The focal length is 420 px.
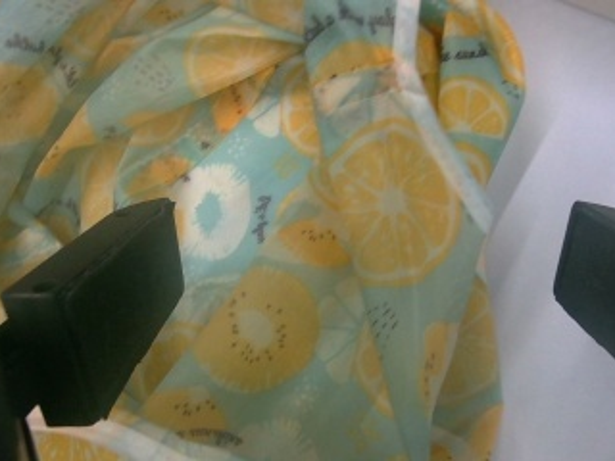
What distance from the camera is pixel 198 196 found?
0.21 m

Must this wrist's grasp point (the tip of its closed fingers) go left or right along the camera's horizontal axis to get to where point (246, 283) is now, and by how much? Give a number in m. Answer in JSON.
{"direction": "left", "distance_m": 0.041}

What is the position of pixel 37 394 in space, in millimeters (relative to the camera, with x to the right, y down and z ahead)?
(-41, 25, 66)

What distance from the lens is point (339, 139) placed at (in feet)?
0.45

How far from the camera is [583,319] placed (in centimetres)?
8.1

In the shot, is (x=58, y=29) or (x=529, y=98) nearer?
(x=529, y=98)

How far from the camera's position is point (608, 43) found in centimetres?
15.3

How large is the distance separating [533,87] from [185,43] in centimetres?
14.5

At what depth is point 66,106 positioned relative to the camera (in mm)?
210

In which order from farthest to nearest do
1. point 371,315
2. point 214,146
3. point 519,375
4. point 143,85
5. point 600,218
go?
1. point 214,146
2. point 143,85
3. point 519,375
4. point 371,315
5. point 600,218

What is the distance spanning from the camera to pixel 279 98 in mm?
196

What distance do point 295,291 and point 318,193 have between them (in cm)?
4.5

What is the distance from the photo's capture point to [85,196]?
0.22m

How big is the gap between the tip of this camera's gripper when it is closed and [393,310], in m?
0.02

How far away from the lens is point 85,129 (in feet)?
0.63

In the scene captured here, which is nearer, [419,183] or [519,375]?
[419,183]

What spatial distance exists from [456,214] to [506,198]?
0.05m

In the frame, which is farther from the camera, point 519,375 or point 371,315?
point 519,375

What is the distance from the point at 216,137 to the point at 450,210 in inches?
5.01

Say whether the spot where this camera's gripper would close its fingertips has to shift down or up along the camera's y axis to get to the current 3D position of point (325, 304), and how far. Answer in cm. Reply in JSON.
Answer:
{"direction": "down", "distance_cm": 2.6}

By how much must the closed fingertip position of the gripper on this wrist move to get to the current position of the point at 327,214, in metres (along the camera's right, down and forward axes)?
(-0.010, -0.009, 0.062)

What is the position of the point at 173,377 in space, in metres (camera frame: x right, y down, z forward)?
(-0.046, 0.051, 0.149)

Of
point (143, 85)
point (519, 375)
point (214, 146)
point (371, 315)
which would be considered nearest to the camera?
point (371, 315)

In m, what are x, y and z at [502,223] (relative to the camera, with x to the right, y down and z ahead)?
(0.078, -0.003, 0.160)

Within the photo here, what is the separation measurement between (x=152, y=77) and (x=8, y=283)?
115 mm

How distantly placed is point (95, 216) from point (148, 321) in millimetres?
151

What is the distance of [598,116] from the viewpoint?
0.15 m
